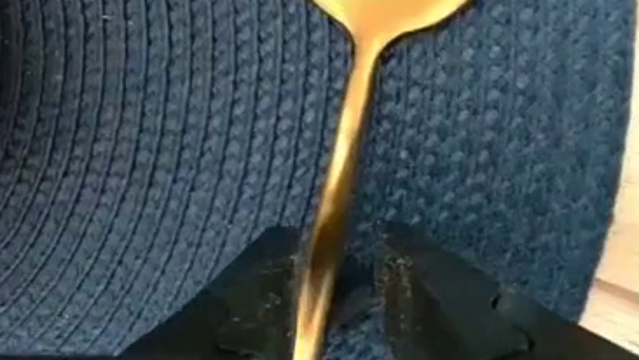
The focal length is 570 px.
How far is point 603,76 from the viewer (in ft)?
0.350

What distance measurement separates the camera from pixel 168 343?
0.061 meters

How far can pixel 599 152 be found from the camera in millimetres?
108

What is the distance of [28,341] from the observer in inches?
5.30

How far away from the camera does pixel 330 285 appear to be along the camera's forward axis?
11.8cm

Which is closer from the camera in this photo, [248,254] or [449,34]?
[248,254]

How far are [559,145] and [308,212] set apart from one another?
51 mm

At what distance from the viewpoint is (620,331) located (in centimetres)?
11.4

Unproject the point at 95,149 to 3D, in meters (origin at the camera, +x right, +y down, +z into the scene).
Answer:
(-0.052, -0.007, 0.127)

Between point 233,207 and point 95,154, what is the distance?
35 mm

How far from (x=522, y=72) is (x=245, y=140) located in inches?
2.24

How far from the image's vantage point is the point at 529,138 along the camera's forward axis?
10.9cm

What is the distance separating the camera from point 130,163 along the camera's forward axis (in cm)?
12.4

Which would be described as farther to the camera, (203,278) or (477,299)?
(203,278)

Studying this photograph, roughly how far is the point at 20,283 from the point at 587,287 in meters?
0.125

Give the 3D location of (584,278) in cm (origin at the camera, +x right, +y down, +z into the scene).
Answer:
(5.0, 1.8, 11.1)

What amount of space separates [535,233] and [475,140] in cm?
2.1

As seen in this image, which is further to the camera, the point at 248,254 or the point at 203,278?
the point at 203,278

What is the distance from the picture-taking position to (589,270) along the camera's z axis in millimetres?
111

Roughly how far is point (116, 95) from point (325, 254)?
5.8 centimetres

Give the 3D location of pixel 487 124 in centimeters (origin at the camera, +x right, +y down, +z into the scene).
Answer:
(3.2, -1.1, 11.1)
